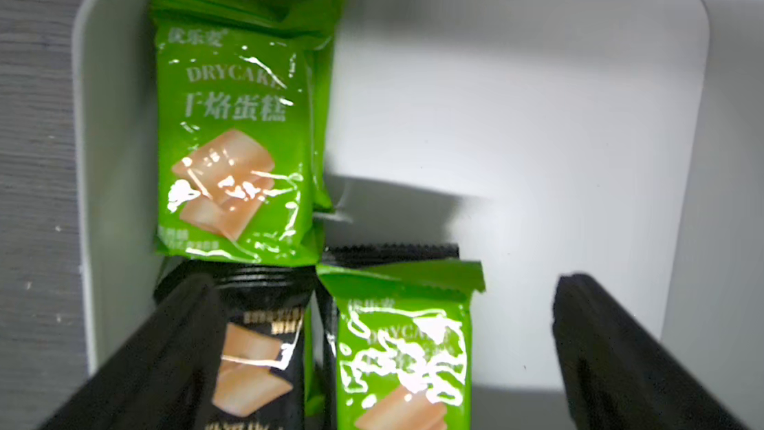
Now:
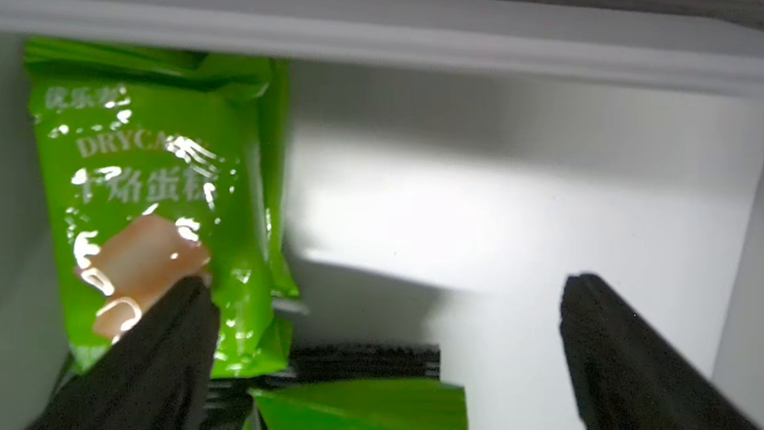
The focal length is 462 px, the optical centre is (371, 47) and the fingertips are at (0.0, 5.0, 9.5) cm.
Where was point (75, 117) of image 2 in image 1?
[189, 51]
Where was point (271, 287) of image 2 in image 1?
[313, 202]
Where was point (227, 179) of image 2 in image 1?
[293, 105]
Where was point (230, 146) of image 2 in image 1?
[298, 81]
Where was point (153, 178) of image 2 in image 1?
[238, 102]
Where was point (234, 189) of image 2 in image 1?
[297, 113]
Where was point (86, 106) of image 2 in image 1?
[198, 43]
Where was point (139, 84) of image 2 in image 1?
[237, 30]
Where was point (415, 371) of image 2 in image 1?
[439, 256]
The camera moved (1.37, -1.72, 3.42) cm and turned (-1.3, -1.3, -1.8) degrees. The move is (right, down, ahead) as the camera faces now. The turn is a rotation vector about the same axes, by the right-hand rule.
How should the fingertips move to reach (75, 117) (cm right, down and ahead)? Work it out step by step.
Same point in image 1: (189, 51)
Lens distortion: small
With the camera's turn undone = (189, 51) rotated by (1.3, 1.3, 1.8) degrees = (201, 35)
Shift in x = 201 − 75 = 126 px
Pixels from centre = 201 − 371 = -170 px
Depth = (focal length × move right − pixels from centre × move ahead) ÷ shift = (462 × 1.37 − (-170) × 3.42) ÷ 126 = (632.94 − (-581.4)) ÷ 126 = 1214.34 ÷ 126 = 9.6 cm
Right of the camera = (x − centre x) × depth ÷ focal length = (75 − 371) × 9.6 ÷ 462 = -6.2 cm
Down from the camera = (y − centre y) × depth ÷ focal length = (117 − 47) × 9.6 ÷ 462 = 1.5 cm
Offset = (right, down, depth) − fingertips = (-6.2, 1.5, 9.6) − (0.0, 5.0, 9.5) = (-6.2, -3.5, 0.1) cm
Would the fingertips close on that exact spot? no
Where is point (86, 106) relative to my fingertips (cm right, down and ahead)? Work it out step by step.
Same point in image 1: (198, 43)
Lens distortion: small
With the camera's turn undone = (198, 43) rotated by (1.3, 1.3, 1.8) degrees = (210, 27)
Shift in x = 210 − 86 = 124 px
Pixels from centre = 210 − 371 = -161 px
Depth = (focal length × move right − pixels from centre × move ahead) ÷ shift = (462 × 1.37 − (-161) × 3.42) ÷ 124 = (632.94 − (-550.62)) ÷ 124 = 1183.56 ÷ 124 = 9.5 cm
Right of the camera = (x − centre x) × depth ÷ focal length = (86 − 371) × 9.5 ÷ 462 = -5.9 cm
Down from the camera = (y − centre y) × depth ÷ focal length = (106 − 47) × 9.5 ÷ 462 = 1.2 cm
Offset = (right, down, depth) − fingertips = (-5.9, 1.2, 9.5) − (0.0, 5.0, 9.5) = (-5.9, -3.8, 0.0) cm
Would the fingertips close on that exact spot? no
